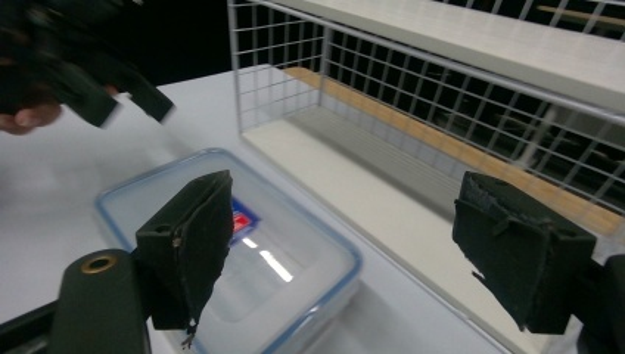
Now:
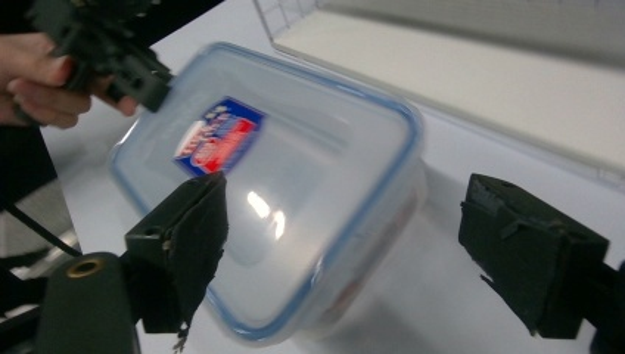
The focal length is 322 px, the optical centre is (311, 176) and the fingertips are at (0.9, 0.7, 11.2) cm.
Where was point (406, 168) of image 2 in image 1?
[351, 283]
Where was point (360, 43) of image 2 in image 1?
[313, 161]
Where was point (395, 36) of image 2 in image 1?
[341, 164]
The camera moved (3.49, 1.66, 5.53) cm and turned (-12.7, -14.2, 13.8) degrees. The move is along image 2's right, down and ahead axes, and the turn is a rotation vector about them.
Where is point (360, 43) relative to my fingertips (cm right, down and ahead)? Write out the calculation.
Same point in image 1: (313, 161)
Lens distortion: small
Corrected for the turn = (313, 161) rotated by (12.7, 14.2, -13.8) degrees = (383, 76)
Shift in y = 76 − 43 = 33 px
Pixels from centre = 76 − 176 = -100 px
Depth = (focal length × move down − pixels from centre × move ahead) / shift = (322 × 1.66 − (-100) × 5.53) / 33 = (534.52 − (-553)) / 33 = 1087.52 / 33 = 33.0 cm
Right of the camera = (x − centre x) × depth / focal length = (360 − 311) × 33.0 / 322 = 5.0 cm
Down from the camera = (y − centre y) × depth / focal length = (43 − 176) × 33.0 / 322 = -13.6 cm
Offset = (right, down, depth) − fingertips = (5.0, -13.6, 33.0) − (0.9, 0.7, 11.2) = (4.1, -14.3, 21.8) cm
Between the fingers? no
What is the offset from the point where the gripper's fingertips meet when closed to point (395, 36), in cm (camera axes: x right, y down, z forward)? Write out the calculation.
Same point in image 1: (341, 164)
Lens distortion: small, but the point shifts too little to triangulate reliably
Depth ≈ 31.4 cm
Right of the camera = (x − centre x) × depth / focal length = (395 − 311) × 31.4 / 322 = 8.2 cm
Down from the camera = (y − centre y) × depth / focal length = (36 − 176) × 31.4 / 322 = -13.7 cm
Offset = (right, down, depth) − fingertips = (8.2, -13.7, 31.4) − (0.9, 0.7, 11.2) = (7.3, -14.4, 20.2) cm
Between the fingers? no
